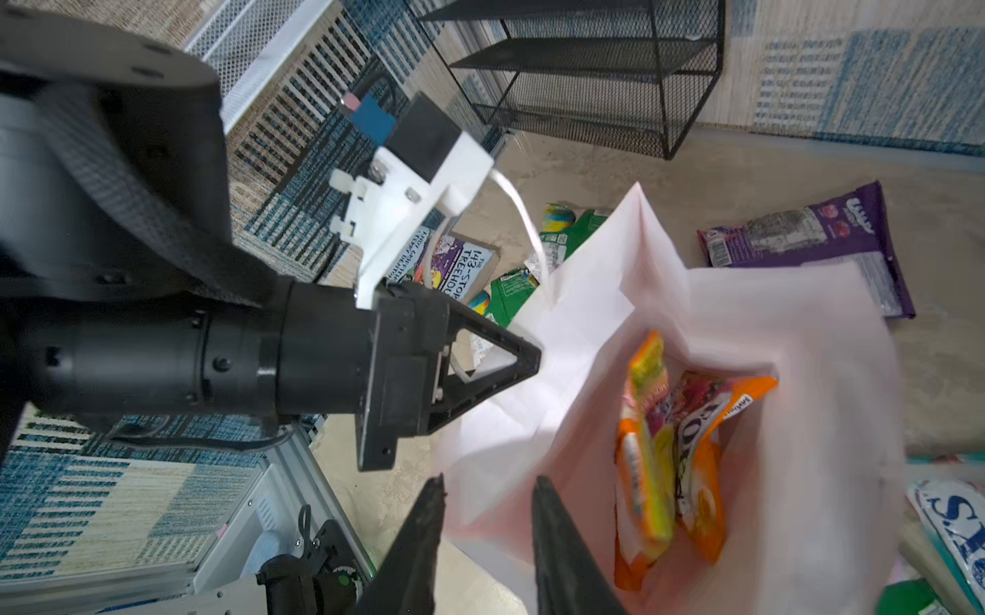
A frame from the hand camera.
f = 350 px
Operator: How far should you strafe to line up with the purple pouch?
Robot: Right 13.8 inches
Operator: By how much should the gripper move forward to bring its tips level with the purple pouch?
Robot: 10.7 inches
